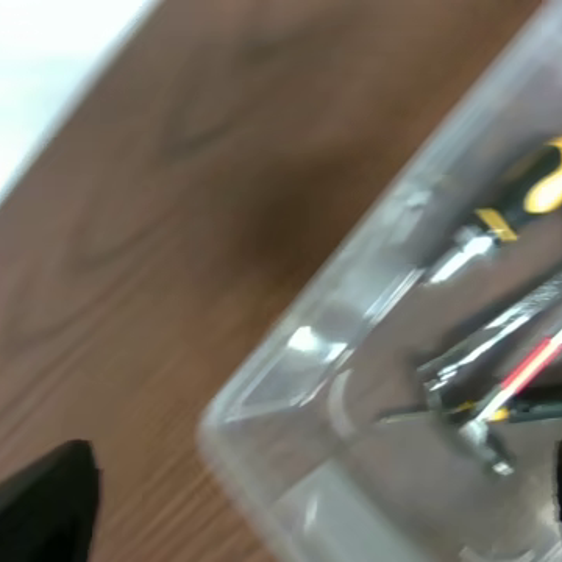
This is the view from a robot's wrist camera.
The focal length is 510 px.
Question: Before grasping the screwdriver at (540, 181), what lateral and vertical alignment move is needed in centimeters?
Answer: 10.6 to the right / 0.1 up

Question: How much further along its pointing direction must the tool tip go to reach the level of the screwdriver at (540, 181) in centimeters?
Answer: 19.9

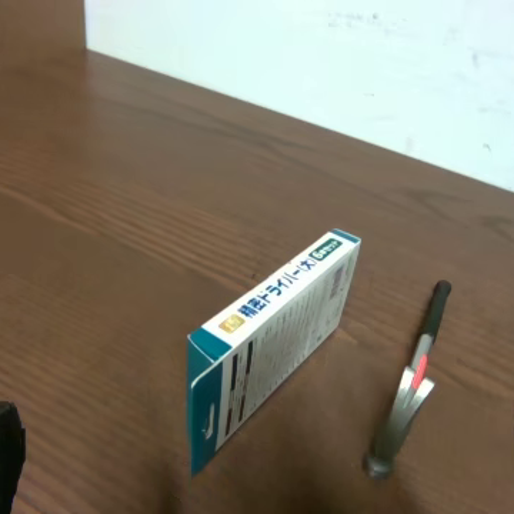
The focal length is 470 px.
Question: How much further along its pointing direction must the tool tip go to reach the level of the box at (261, 336) in centimeters?
Answer: 11.7

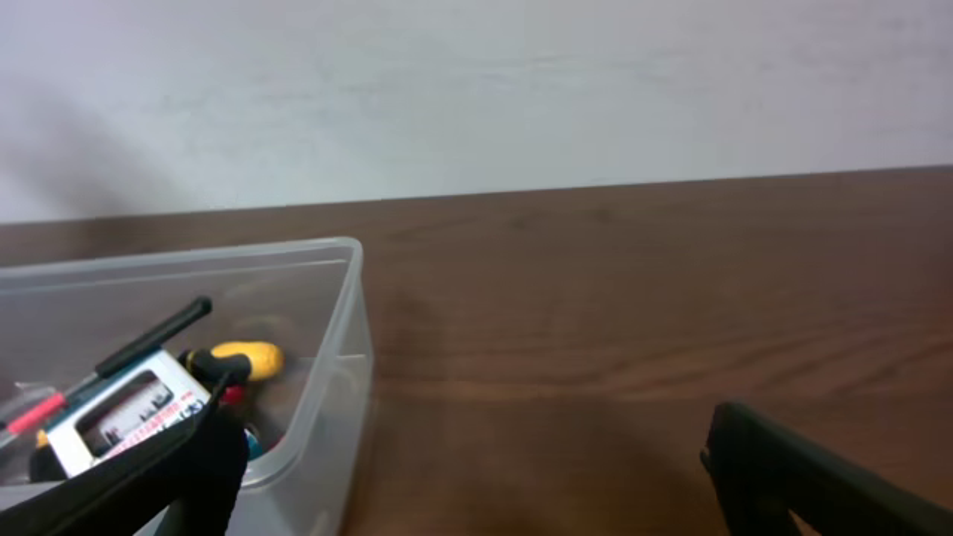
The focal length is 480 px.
Question: How much further along its pointing direction must the tool tip go to reach the level of the box at (283, 288) in centimeters?
Answer: 23.4

